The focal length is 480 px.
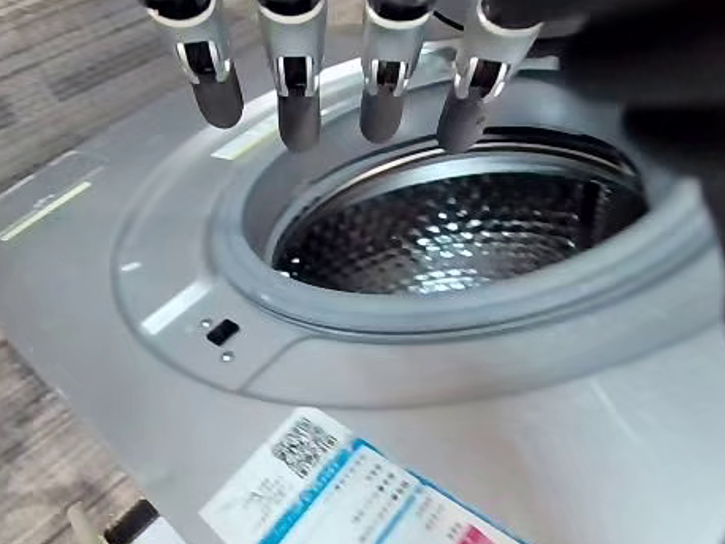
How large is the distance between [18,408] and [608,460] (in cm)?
66.4

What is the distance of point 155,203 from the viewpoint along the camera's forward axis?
1.337 ft

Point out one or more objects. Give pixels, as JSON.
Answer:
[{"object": "bare steel drum", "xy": [470, 242]}]

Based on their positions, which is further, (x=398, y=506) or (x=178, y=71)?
(x=178, y=71)

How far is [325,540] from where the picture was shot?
0.144 m

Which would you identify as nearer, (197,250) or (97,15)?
(197,250)

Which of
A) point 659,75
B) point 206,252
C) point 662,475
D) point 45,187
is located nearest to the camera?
point 659,75

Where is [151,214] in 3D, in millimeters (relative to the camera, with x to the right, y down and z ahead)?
(-175, -48, 393)

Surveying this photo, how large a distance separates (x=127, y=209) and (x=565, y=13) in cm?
40.5

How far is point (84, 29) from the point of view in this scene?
543 mm

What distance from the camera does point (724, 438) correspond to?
0.146m

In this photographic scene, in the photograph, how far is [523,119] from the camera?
57.9 centimetres

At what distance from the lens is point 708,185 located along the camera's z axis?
0.066m

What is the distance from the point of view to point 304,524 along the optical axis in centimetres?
15.1

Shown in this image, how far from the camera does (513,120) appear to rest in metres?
0.582

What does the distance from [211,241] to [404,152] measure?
288mm

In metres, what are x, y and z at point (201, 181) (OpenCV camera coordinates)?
(-0.144, -0.081, 0.430)

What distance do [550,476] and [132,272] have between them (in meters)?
0.291
